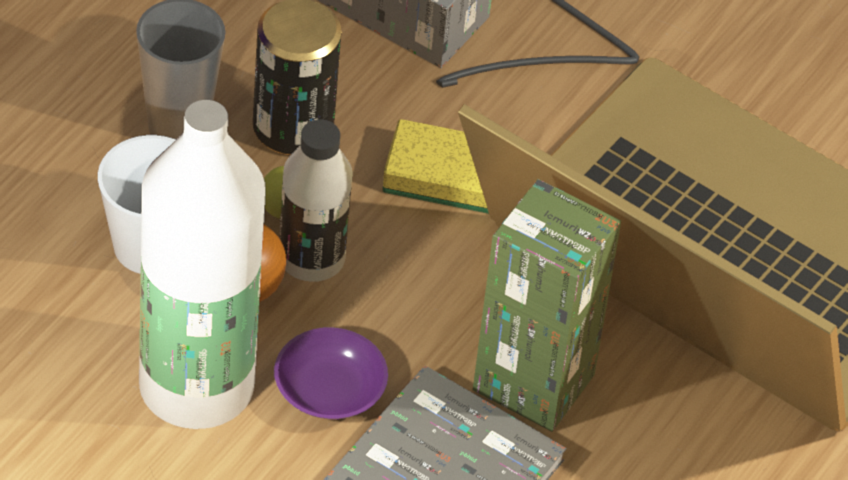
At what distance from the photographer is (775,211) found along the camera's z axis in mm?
2988

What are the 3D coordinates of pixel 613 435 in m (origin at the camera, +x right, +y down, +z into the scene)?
(0.145, 0.149, 2.852)

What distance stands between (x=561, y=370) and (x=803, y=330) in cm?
19.4

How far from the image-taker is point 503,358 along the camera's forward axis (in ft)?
9.247

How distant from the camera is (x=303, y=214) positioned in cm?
286.5

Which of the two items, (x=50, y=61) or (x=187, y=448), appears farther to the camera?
(x=50, y=61)

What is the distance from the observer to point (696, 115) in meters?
3.047

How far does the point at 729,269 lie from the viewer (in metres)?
2.704

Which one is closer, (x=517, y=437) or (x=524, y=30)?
(x=517, y=437)

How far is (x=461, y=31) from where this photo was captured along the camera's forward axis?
3074mm

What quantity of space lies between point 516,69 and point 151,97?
318 mm

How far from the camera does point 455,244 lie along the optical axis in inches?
116.52

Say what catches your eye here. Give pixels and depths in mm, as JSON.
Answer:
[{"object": "box", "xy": [545, 304], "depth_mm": 2744}]

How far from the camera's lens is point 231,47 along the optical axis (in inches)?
121.07

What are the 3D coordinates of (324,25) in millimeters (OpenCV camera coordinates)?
(-78, -168, 2933)

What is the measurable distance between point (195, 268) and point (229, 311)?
6.2cm

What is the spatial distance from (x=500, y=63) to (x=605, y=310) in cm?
33.1
